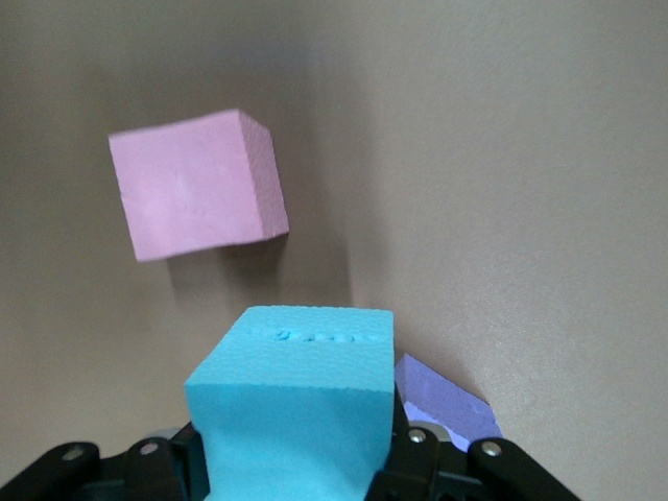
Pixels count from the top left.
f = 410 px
### How far is pixel (x=80, y=56) to the blue block at (x=297, y=403) (m)? Reply in plain English.
Around 0.258 m.

### Let me know the depth of pixel (x=651, y=366). (Unit: m) Reply in plain English.
Approximately 0.223 m.

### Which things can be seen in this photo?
Pink, light blue and purple blocks, and a black gripper

### Camera distance of the blue block at (x=297, y=403) (m)? Reply in plain English.
The camera is 0.108 m from the blue block at (x=297, y=403).

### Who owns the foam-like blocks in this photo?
Can't tell from the photo

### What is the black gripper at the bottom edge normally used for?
Grasping and holding objects

